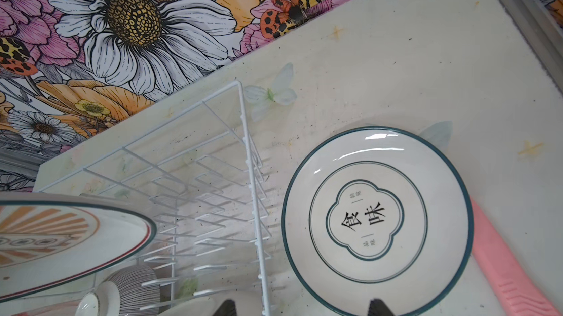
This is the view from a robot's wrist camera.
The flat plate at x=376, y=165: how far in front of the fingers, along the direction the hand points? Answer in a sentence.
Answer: The forward offset of the flat plate at x=376, y=165 from the gripper's fingertips along the approach axis is 19.3cm.
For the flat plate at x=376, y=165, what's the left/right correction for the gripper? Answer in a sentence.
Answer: Centering the tool tip on the flat plate at x=376, y=165 calls for a sideways translation of 9.4cm to the right.
